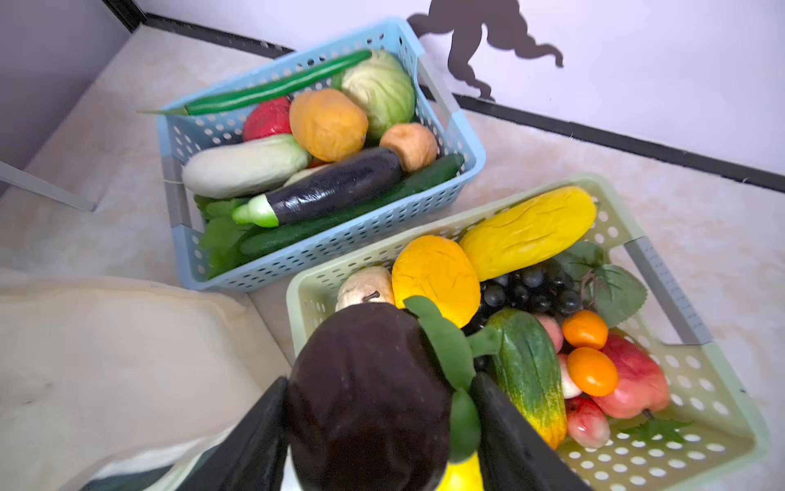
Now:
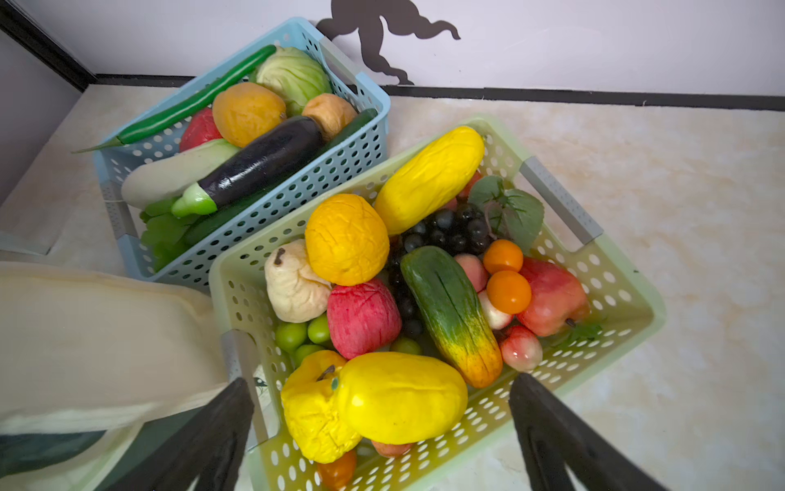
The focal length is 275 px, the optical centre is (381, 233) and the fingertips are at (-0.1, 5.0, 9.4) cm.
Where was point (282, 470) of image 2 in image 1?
out of view
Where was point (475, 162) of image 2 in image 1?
[583, 231]
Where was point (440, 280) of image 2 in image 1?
[530, 351]
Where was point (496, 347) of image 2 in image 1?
[565, 420]
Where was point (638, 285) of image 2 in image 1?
[743, 406]
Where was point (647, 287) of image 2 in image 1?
[752, 411]
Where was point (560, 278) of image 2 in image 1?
[645, 367]
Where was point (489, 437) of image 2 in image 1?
out of view
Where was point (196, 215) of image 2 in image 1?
[255, 225]
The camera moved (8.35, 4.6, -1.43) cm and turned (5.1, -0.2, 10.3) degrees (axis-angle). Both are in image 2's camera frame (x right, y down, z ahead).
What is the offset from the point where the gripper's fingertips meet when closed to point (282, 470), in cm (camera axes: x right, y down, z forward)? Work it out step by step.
In image 1: out of view, so can't triangulate
Depth by eye ≈ 19.3 cm
Right of the camera ≈ -6.9 cm
Down from the camera ≈ 15.7 cm
Offset = (right, down, depth) - fingertips = (-6.9, 15.7, 19.3) - (-0.1, 5.0, 9.4) = (-6.8, 10.7, 9.9) cm
Is that point where the fingertips would close? no
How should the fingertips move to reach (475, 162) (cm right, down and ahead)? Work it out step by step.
In image 1: (583, 231)
Lens distortion: small
Without the rotation = (583, 231) rotated by (-5.1, 0.2, -10.3) degrees = (583, 219)
Shift in x = 583 - 475 = 108 px
Pixels from centre = 583 - 381 = 202 px
Depth = (focal length × move right - pixels from centre × move ahead) / shift = (275 × 8.35 - 202 × (-1.43)) / 108 = (2296.25 - (-288.86)) / 108 = 2585.11 / 108 = 23.9 cm
Right of the camera ≈ 8.2 cm
Down from the camera ≈ -5.8 cm
Offset = (right, down, depth) - fingertips = (8.2, -5.8, 23.9) - (-0.1, 5.0, 9.4) = (8.3, -10.8, 14.5) cm
Is that point where the fingertips would close? no
